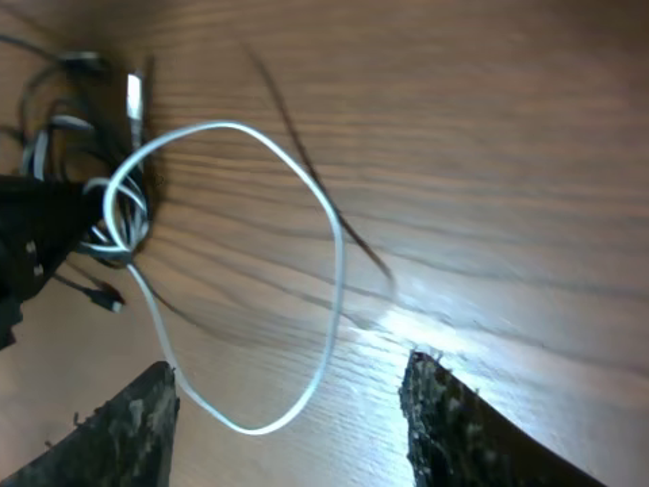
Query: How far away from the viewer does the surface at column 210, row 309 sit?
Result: It's 27.9 cm away.
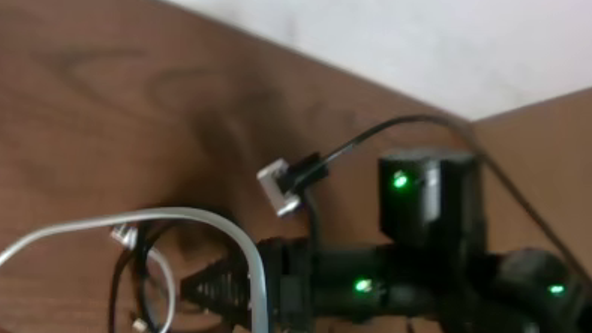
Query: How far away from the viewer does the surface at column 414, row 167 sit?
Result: It's 34.7 cm away.
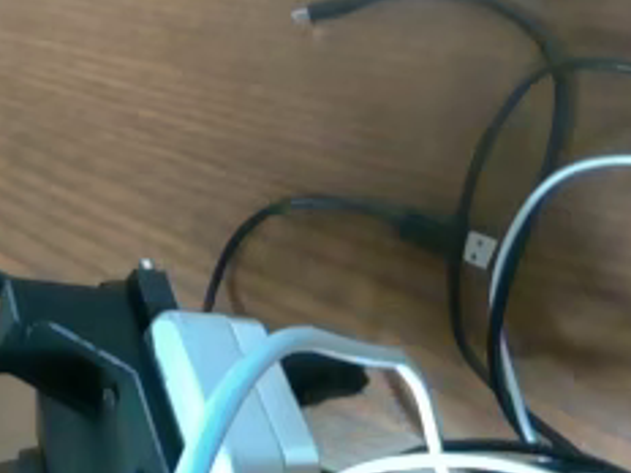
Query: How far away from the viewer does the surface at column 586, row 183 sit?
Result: It's 37.3 cm away.
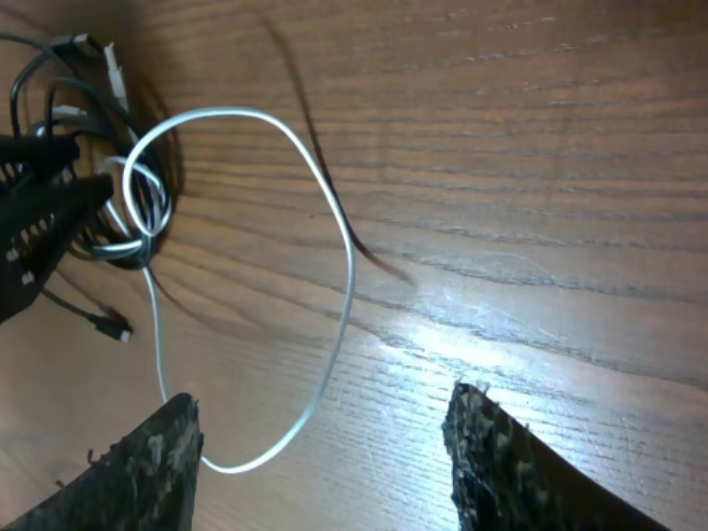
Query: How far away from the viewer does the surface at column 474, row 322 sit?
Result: It's 20.7 cm away.
